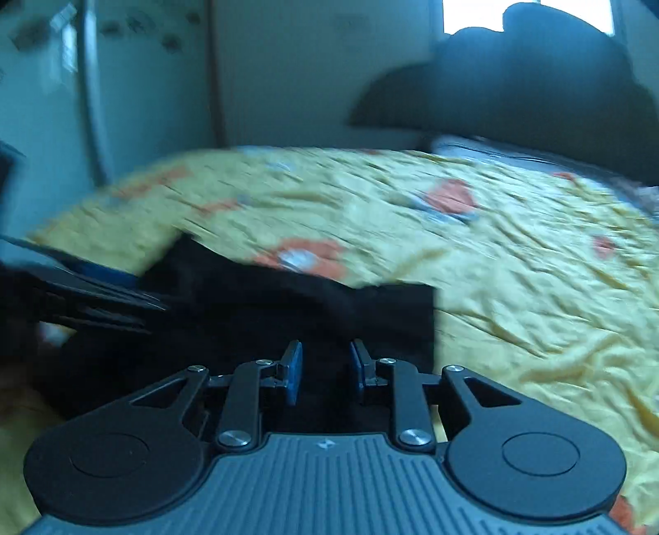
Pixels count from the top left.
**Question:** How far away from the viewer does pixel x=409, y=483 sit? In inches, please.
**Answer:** 1.7

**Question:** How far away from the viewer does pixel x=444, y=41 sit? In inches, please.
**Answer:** 39.7

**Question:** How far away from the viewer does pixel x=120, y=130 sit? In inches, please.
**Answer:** 36.4

